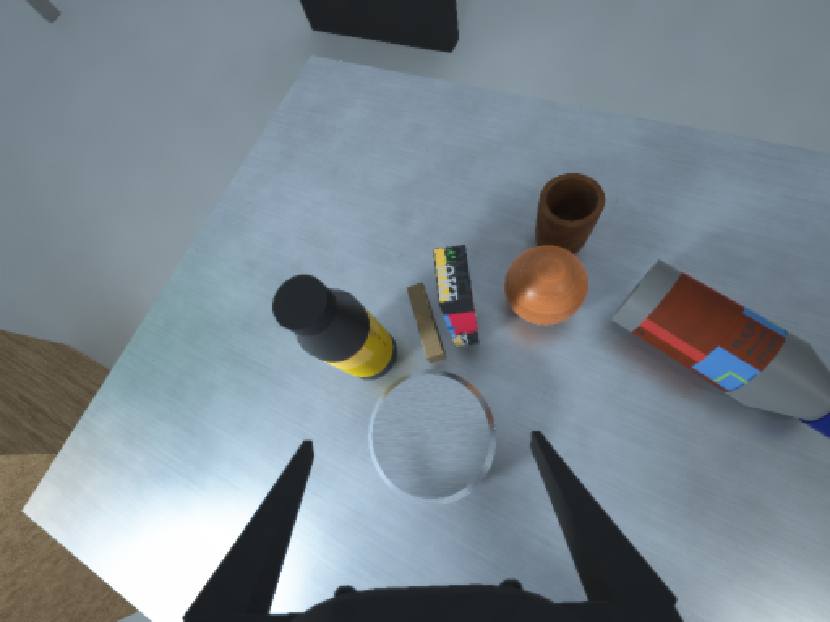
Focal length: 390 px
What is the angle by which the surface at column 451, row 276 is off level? 0 degrees
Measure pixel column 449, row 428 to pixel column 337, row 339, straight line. 9.5 cm
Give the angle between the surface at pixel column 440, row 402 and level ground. 0 degrees
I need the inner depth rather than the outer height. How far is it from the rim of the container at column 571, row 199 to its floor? 4.4 cm
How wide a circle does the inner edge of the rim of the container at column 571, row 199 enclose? 3.4 cm
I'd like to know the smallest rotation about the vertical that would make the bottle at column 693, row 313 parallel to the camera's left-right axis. 41 degrees
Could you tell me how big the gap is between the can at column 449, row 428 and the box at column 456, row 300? 2.5 cm
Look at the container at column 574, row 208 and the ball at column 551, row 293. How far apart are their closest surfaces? 0.8 cm
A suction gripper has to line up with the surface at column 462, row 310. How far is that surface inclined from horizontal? 90 degrees
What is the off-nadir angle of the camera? 21 degrees
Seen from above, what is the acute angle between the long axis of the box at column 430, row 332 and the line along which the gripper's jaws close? 77 degrees
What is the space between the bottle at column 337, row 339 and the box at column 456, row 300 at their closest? 4.7 cm
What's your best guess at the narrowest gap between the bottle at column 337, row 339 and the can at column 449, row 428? 1.8 cm
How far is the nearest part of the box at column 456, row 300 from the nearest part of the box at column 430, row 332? 0.9 cm
